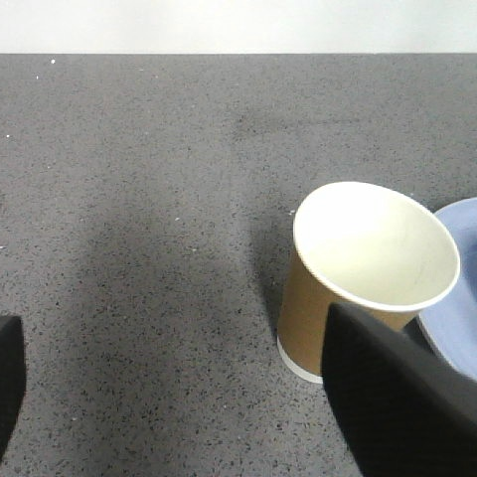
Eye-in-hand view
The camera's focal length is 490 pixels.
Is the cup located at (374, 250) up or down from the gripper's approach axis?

Down

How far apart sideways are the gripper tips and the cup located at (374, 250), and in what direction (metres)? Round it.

Right: 0.13 metres

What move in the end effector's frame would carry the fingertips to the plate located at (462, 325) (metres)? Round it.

Right: 0.22 metres / down: 0.14 metres / forward: 0.21 metres

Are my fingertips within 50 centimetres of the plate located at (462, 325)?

Yes

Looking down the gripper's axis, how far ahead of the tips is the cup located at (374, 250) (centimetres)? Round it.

18 centimetres

